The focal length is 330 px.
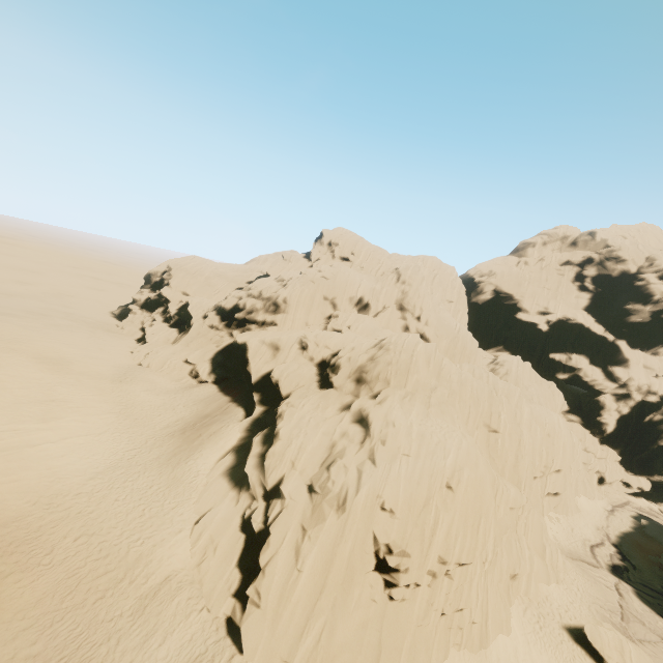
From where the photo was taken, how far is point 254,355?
37.0 metres

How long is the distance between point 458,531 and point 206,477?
16521 mm

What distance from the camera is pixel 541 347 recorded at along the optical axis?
5672cm

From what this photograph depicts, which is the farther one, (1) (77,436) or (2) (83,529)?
(1) (77,436)

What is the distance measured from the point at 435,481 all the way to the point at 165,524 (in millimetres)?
15869

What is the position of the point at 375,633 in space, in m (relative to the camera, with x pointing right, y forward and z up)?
(2.10, 15.84, -14.43)

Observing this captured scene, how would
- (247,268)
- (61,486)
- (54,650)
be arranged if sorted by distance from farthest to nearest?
(247,268) > (61,486) > (54,650)

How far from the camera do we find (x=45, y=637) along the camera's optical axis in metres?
13.6

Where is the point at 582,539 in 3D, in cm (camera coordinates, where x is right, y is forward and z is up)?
(2600, 3431, -2150)

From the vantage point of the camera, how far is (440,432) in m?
21.8

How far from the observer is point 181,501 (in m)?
21.1

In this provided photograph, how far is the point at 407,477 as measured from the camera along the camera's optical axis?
62.2 feet

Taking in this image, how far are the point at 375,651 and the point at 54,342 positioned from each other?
1703 inches

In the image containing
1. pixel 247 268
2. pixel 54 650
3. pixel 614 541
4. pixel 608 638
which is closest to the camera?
pixel 54 650

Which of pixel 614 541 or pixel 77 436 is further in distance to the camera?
pixel 614 541

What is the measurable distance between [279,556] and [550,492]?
3428 centimetres

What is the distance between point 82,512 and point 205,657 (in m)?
10.9

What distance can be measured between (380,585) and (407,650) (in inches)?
109

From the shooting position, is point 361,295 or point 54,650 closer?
point 54,650

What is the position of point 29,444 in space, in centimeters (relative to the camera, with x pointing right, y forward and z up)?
(-1973, 2166, -741)

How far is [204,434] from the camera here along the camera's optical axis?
27.6 metres

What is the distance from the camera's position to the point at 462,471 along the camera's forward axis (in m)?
19.6

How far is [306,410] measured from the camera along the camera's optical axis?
25203mm
